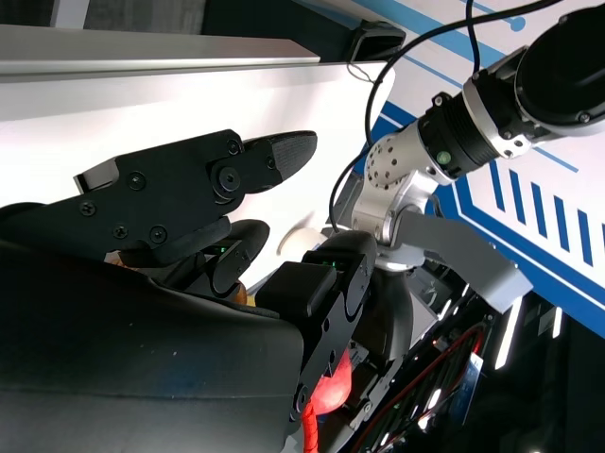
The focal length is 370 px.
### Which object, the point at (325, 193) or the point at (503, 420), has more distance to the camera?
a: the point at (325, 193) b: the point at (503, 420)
b

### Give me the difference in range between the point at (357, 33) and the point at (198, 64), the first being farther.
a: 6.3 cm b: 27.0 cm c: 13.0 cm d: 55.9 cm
d

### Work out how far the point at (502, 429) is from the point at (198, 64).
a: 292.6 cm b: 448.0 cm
a

